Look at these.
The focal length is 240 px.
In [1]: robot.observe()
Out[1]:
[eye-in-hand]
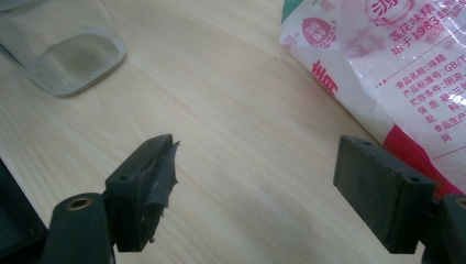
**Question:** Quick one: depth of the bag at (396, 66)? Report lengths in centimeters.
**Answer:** That's 12.2 centimeters.

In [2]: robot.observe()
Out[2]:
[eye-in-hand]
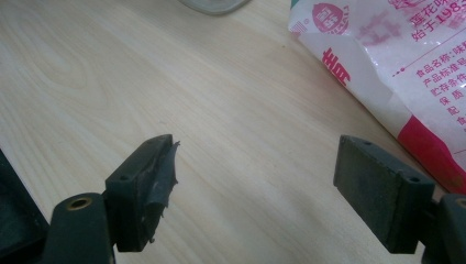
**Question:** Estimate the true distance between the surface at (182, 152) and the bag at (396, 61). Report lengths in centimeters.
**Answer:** 12.6 centimeters

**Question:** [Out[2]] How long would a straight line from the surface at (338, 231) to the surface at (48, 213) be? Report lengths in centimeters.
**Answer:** Around 15.6 centimeters.

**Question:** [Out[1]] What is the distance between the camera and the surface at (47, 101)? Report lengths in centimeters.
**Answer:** The depth is 18.0 centimeters.

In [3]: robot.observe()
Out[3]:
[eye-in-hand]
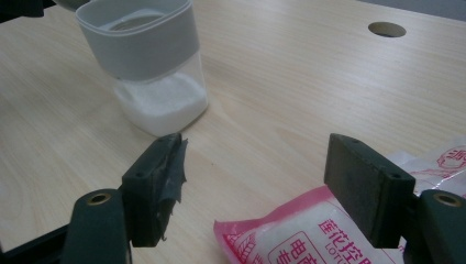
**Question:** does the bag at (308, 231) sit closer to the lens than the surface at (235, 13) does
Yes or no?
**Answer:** Yes.

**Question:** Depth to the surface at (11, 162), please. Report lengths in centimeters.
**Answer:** Its depth is about 21.6 centimeters.

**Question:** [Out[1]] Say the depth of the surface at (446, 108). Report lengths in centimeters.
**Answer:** I'd say 10.6 centimeters.

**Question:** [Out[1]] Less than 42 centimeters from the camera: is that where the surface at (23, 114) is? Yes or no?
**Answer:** Yes.

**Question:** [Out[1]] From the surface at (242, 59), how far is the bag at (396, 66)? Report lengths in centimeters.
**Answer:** Best guess: 11.0 centimeters.

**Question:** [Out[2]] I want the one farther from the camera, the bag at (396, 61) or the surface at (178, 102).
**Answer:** The more distant is the surface at (178, 102).

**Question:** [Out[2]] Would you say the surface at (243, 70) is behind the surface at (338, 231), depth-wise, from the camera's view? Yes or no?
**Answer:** Yes.

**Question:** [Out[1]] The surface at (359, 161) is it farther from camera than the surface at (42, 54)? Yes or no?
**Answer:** No.

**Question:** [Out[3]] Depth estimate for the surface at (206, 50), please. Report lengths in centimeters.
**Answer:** Its depth is about 33.1 centimeters.

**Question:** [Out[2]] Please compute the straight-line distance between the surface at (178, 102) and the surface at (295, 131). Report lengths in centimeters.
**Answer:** It comes to 8.0 centimeters.

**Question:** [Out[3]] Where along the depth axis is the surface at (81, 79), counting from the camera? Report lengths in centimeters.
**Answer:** Approximately 29.6 centimeters.

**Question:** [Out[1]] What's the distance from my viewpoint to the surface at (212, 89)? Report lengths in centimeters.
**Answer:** Maybe 18.1 centimeters.

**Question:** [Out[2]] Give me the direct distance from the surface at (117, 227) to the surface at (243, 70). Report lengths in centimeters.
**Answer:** I'd say 13.8 centimeters.

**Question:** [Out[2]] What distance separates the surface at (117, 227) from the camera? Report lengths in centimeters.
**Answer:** Close to 6.5 centimeters.

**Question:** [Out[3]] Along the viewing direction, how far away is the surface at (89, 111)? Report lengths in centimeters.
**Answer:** Maybe 25.6 centimeters.

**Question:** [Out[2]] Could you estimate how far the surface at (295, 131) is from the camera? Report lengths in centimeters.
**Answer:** Roughly 14.9 centimeters.

